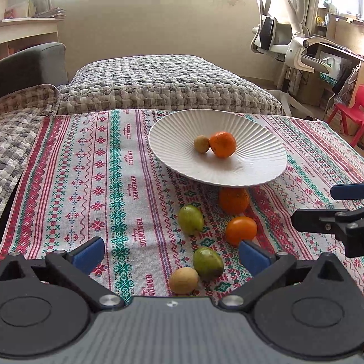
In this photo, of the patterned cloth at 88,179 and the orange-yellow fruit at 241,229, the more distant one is the patterned cloth.
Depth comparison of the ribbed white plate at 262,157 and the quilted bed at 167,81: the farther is the quilted bed.
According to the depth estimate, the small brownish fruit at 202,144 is 32.4 cm from the camera.
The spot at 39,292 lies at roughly 5.1 cm from the camera.
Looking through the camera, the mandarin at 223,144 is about 30.9 cm away.
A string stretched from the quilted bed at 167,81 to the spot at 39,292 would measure 49.2 cm.
